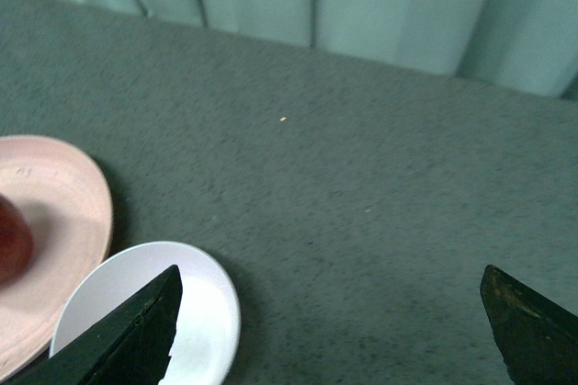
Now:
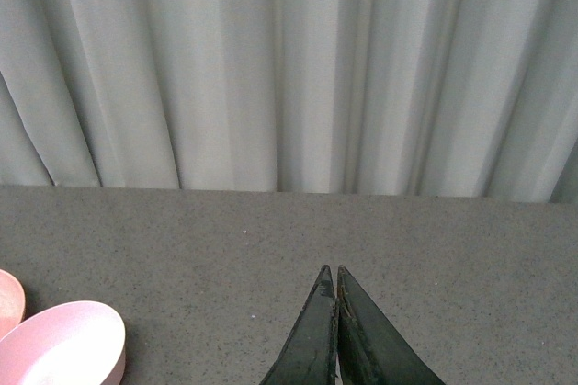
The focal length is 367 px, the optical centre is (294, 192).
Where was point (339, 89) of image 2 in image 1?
out of view
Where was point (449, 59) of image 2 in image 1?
out of view
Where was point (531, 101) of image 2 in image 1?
out of view
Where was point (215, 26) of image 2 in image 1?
out of view
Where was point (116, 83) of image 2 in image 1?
out of view
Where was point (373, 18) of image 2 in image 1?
out of view
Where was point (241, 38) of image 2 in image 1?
out of view
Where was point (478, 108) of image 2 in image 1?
out of view
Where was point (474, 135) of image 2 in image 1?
out of view
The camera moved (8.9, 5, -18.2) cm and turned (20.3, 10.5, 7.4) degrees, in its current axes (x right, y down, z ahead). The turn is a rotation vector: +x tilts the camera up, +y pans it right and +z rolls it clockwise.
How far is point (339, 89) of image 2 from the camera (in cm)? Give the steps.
Match in image 1: out of view, so can't triangulate
Estimated depth ≈ 56.7 cm
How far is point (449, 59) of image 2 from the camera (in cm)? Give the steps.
Match in image 1: out of view, so can't triangulate
Estimated depth ≈ 57.4 cm
